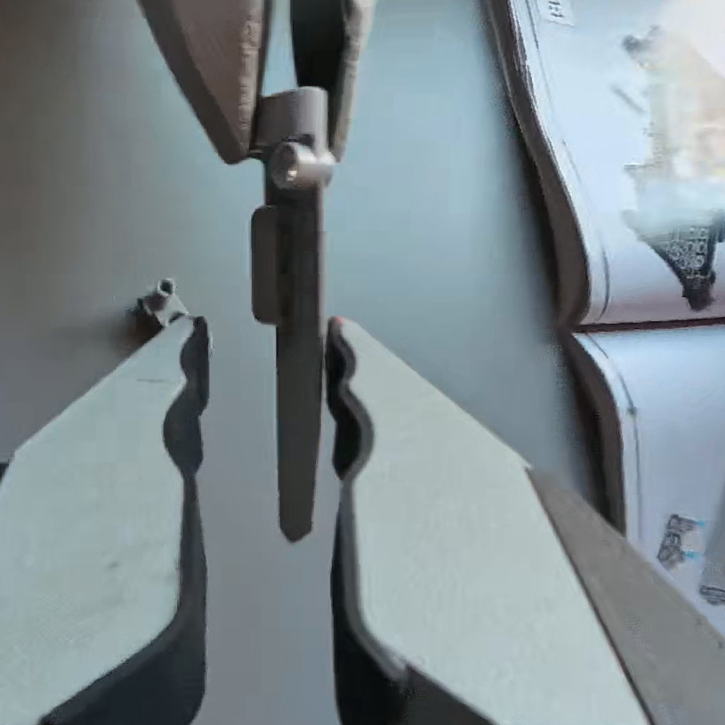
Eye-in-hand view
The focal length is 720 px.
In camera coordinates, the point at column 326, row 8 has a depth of 12.9 cm.
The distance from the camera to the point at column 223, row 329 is 19.6 cm.
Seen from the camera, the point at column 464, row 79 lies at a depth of 26.0 cm.
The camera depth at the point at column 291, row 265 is 12.6 cm.
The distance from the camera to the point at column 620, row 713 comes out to 6.8 cm.
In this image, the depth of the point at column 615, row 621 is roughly 7.7 cm.
